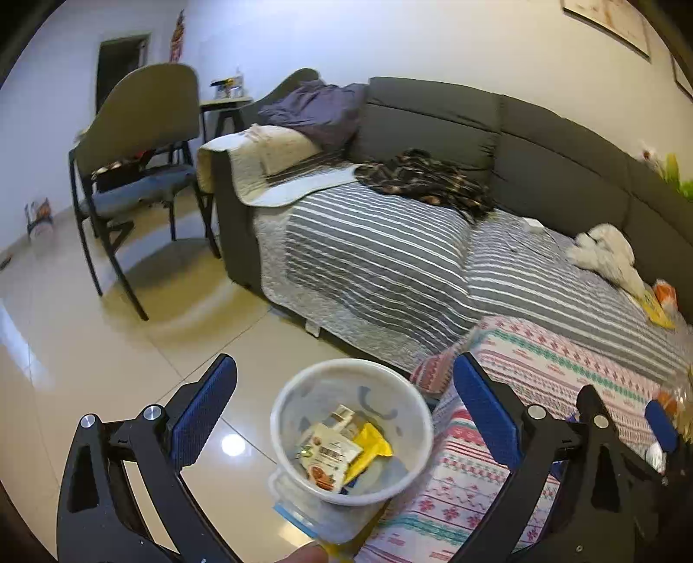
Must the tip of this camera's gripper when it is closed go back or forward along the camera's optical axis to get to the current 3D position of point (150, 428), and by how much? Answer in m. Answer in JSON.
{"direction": "back", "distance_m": 0.075}

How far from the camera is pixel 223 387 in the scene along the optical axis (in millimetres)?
95

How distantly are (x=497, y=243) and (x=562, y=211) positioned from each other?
0.40 meters

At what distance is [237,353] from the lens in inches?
27.88

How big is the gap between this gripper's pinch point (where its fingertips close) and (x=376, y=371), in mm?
232

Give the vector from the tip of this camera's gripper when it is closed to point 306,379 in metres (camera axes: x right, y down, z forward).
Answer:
(-0.050, 0.085, 0.189)

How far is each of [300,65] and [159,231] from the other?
1271 mm

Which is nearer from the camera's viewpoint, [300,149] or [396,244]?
[396,244]

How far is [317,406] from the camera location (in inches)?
15.07

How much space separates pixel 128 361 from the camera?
61.3cm

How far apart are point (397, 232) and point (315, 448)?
0.42 metres

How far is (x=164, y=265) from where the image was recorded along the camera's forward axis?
1.03m

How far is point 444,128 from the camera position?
0.80 m

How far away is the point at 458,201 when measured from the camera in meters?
0.68

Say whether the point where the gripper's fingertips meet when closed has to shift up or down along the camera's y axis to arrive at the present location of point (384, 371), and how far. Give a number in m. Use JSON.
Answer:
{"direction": "down", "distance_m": 0.082}

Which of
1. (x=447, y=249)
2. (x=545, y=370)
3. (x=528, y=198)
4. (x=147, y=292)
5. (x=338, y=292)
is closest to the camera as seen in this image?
(x=545, y=370)

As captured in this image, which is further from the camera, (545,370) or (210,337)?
(210,337)

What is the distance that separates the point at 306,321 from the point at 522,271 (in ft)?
1.90

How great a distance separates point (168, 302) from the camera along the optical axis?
2.767 ft

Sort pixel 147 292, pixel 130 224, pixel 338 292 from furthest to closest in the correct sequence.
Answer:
pixel 130 224 → pixel 147 292 → pixel 338 292

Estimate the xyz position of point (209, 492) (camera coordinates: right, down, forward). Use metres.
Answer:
(-0.297, 0.452, 0.389)

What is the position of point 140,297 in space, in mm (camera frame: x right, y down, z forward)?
(-831, 54, 846)

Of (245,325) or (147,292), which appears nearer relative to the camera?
(245,325)

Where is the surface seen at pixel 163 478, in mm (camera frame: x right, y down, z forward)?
(-44, 47, 40)

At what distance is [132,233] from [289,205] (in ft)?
4.60

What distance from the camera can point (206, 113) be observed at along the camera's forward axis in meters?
1.53

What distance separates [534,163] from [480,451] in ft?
2.96
